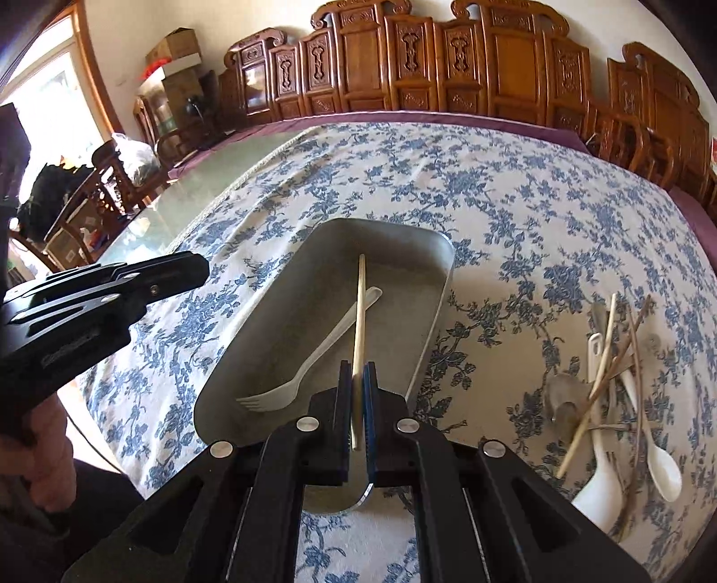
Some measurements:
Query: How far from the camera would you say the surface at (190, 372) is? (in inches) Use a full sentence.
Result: From the lens, the surface at (190, 372) is about 8.8 in away.
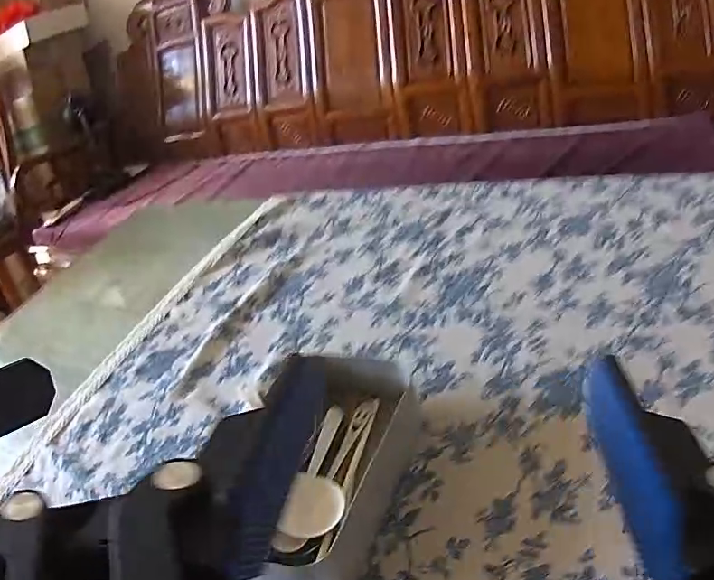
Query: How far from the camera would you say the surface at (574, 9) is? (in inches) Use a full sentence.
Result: From the lens, the surface at (574, 9) is about 47.7 in away.
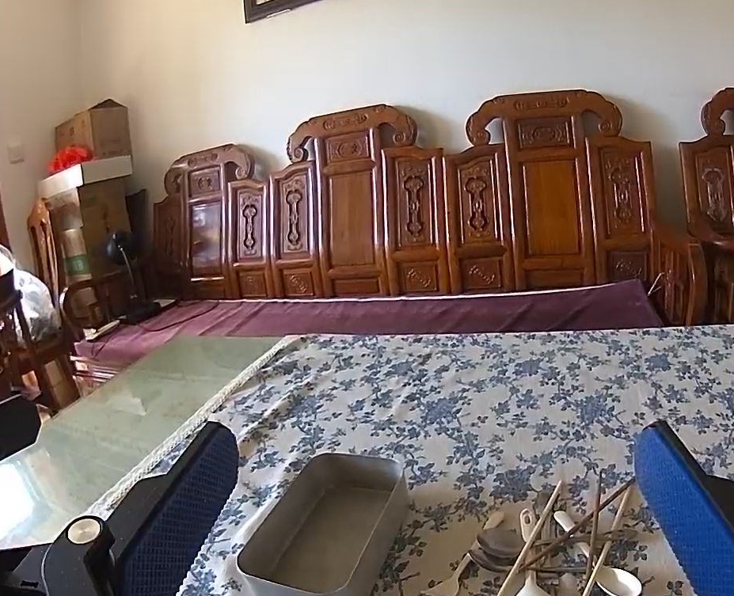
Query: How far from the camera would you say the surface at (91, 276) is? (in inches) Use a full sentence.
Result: From the lens, the surface at (91, 276) is about 75.4 in away.
